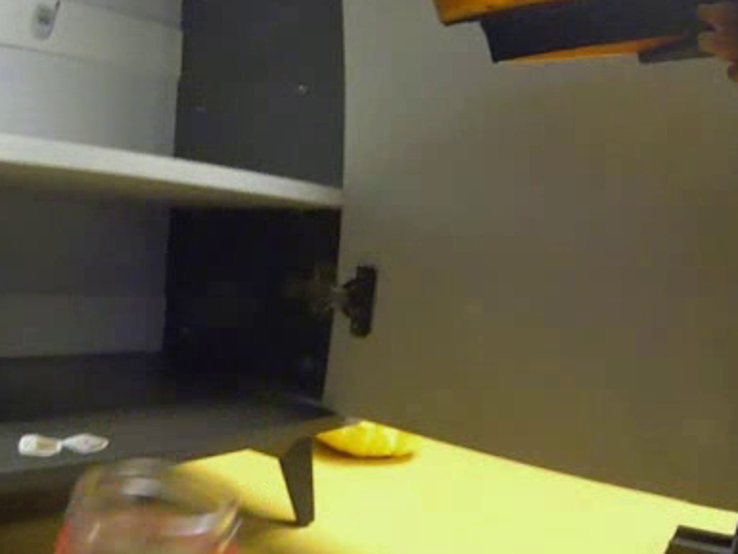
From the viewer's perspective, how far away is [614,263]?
0.39 metres

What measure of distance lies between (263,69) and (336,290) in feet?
0.88

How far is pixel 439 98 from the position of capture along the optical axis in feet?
1.51

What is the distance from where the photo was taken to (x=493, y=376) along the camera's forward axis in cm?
43.9

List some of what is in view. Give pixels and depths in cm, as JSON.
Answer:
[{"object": "open pale grey cabinet door", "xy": [537, 263], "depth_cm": 42.0}]

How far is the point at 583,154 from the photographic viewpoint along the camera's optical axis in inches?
15.62

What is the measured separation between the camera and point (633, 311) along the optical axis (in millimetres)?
379

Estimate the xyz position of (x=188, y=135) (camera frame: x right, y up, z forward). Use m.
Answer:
(-0.198, 0.187, 0.666)

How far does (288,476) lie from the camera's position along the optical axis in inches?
21.17

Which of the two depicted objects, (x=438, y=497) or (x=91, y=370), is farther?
(x=438, y=497)

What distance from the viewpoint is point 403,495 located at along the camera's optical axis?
2.153 ft

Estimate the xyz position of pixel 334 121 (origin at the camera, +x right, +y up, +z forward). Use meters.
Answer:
(-0.024, 0.154, 0.531)

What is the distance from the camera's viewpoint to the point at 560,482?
74.0 centimetres

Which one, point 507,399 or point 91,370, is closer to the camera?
point 507,399

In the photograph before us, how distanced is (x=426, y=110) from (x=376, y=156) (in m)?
0.06

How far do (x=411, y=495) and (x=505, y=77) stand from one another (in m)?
0.49

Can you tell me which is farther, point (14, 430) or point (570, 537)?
point (570, 537)

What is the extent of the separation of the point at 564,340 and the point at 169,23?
592 millimetres
